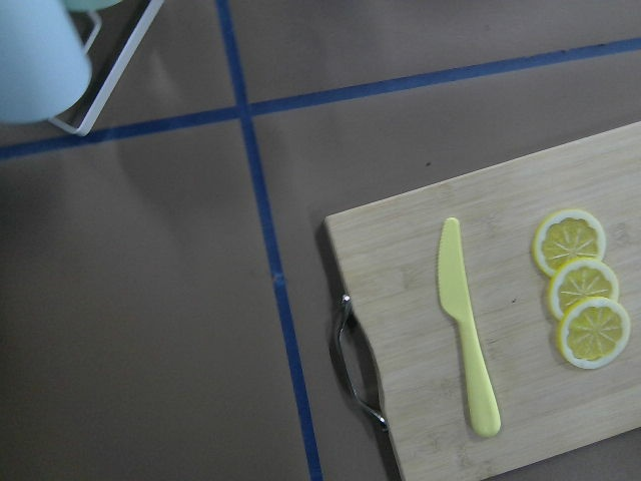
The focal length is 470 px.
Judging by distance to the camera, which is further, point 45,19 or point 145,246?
point 145,246

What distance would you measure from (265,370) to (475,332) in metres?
0.17

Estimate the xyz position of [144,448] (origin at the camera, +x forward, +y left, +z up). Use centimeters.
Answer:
(36.5, 13.8, -16.1)

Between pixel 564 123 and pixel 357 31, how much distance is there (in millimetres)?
185

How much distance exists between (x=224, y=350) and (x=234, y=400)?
4.1 centimetres

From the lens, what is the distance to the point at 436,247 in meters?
0.36

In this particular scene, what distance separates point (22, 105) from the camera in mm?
257

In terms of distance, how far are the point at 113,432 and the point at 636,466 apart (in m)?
0.43

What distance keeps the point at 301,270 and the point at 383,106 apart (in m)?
0.15

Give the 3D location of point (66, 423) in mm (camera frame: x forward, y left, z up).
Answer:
(360, 197, -140)

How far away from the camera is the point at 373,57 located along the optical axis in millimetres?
371

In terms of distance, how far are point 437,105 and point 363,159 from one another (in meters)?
0.07

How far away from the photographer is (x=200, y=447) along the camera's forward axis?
368 mm

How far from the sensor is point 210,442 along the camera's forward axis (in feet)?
1.21

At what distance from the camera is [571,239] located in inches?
14.50

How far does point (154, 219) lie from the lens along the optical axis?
0.36 metres

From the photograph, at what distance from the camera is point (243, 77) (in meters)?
0.36

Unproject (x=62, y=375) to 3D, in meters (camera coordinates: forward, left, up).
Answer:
(0.359, 0.200, -0.102)

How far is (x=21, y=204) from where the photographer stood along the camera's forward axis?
1.165 ft
